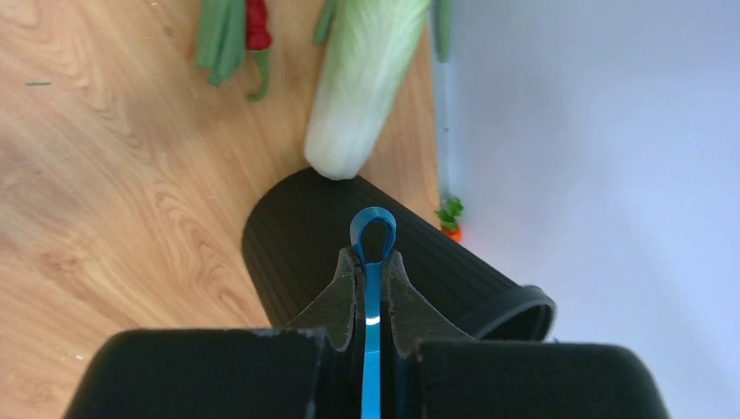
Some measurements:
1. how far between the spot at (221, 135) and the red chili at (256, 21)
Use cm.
11.0
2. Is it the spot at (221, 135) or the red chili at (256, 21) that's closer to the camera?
red chili at (256, 21)
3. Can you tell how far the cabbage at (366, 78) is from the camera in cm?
33.2
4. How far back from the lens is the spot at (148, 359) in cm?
3.1
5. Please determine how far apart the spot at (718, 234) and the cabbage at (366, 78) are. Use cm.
32.8
